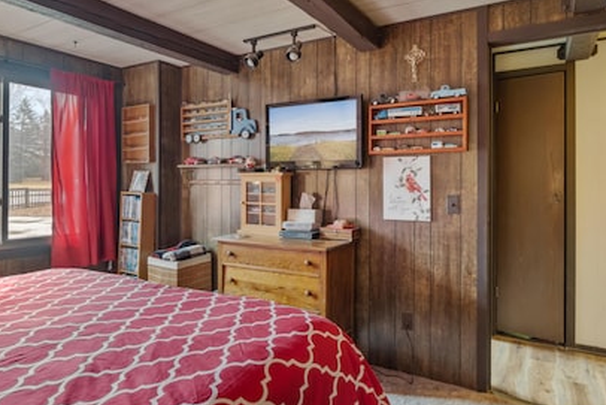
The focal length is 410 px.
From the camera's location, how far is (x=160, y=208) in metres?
3.58

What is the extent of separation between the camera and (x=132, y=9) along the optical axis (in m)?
2.50

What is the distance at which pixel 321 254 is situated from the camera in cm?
257

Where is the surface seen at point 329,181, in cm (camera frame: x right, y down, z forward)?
(19, -16, 300)

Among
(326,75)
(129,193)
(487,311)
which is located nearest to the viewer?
(487,311)

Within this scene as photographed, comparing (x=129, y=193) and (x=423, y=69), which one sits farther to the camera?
(x=129, y=193)

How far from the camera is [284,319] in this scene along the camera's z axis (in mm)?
1518

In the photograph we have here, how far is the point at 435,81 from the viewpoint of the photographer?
2630mm

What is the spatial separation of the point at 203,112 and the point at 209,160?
1.40 feet

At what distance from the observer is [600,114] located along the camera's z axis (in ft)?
9.89

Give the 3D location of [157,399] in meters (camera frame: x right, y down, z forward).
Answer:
(-0.35, 0.47, 1.00)

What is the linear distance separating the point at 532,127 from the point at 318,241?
1979mm

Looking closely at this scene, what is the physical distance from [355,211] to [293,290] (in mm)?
707

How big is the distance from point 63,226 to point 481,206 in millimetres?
3116

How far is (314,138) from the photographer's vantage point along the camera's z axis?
299 cm

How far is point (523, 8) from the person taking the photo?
236 cm

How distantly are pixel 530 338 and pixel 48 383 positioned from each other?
11.2ft

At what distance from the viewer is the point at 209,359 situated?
1.19 metres

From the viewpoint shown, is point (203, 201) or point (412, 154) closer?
point (412, 154)

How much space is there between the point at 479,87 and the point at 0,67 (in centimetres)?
336

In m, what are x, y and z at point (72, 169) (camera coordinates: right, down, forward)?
(-1.88, -0.27, 3.35)

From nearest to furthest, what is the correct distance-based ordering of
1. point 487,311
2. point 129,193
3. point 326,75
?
point 487,311, point 326,75, point 129,193
